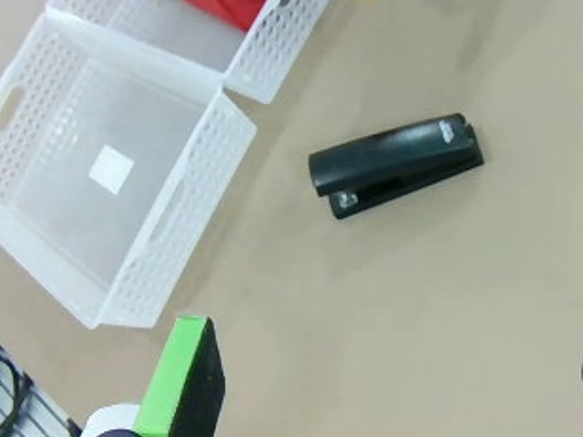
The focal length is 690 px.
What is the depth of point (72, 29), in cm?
63.1
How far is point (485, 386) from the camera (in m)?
0.42
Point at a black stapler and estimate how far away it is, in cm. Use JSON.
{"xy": [368, 171], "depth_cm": 46.3}
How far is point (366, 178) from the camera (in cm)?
46.6
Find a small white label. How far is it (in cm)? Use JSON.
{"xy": [112, 167], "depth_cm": 61.8}
